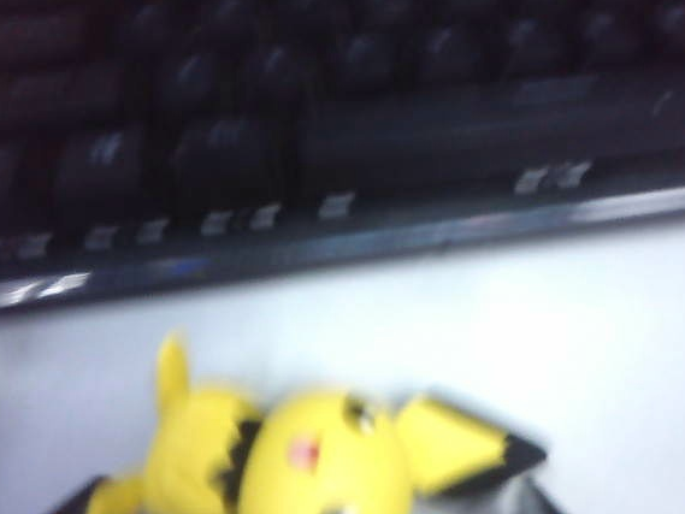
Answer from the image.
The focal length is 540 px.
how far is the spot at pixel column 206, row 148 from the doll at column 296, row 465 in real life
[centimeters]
6.3 cm.
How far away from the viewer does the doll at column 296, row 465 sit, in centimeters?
8.2 cm.
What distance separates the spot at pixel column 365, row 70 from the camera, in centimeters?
11.9 cm.
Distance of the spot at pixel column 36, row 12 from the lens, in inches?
5.0 in.
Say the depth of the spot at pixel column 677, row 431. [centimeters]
11.5 cm.
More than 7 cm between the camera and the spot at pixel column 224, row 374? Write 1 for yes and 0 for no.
1
